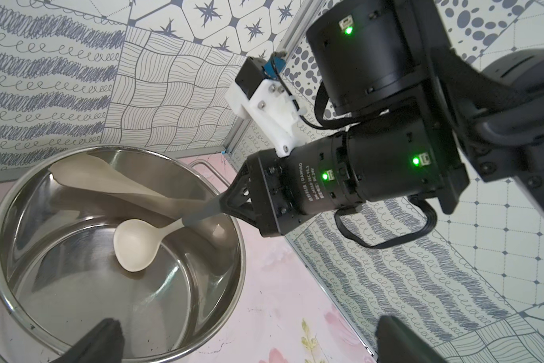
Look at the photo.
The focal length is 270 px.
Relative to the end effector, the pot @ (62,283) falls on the left.
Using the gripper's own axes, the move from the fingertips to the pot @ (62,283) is 26.2 cm to the left, 20.2 cm down and 21.1 cm forward.
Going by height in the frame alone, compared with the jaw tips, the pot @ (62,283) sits higher.
